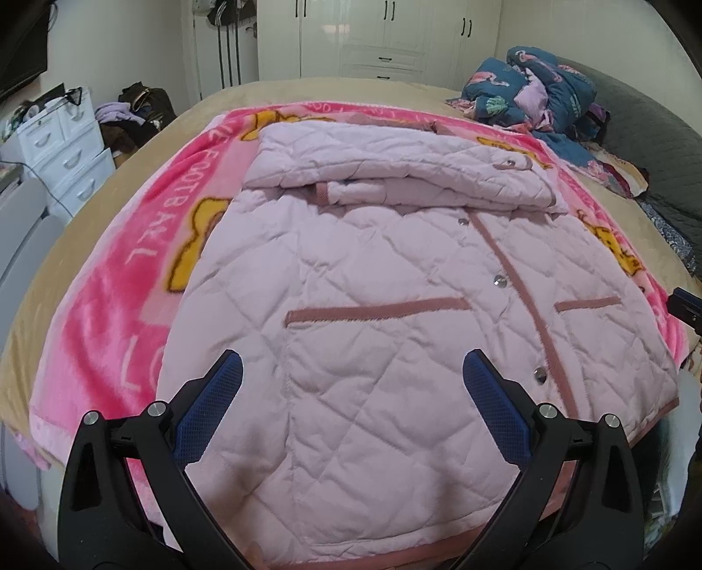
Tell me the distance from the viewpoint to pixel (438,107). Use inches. Roughly 37.4 inches.
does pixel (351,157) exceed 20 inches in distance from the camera No.
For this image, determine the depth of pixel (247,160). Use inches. Roughly 17.0 inches.
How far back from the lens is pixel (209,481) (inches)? Roughly 4.1 inches.
